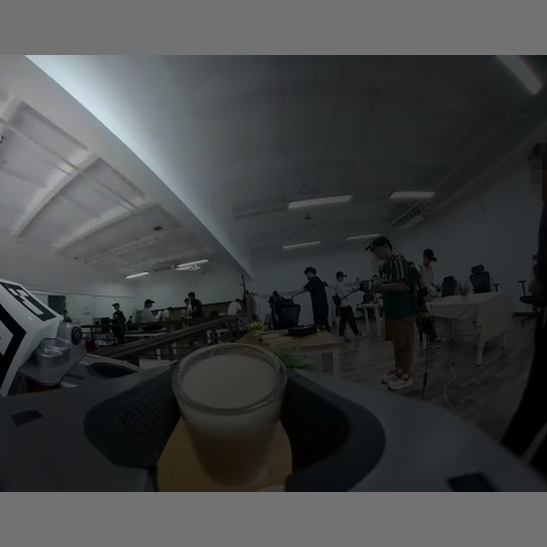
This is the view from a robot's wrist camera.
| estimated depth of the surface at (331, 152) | 10 ft. |
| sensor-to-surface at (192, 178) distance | 6 ft. |
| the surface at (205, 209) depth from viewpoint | 7 ft. |
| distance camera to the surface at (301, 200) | 10 ft. |
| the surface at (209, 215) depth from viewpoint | 7 ft. |
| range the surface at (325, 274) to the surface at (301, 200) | 12 ft. |
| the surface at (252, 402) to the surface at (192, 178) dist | 8 ft. |
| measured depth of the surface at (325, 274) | 20 ft. |
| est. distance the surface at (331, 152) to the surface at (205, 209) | 8 ft. |
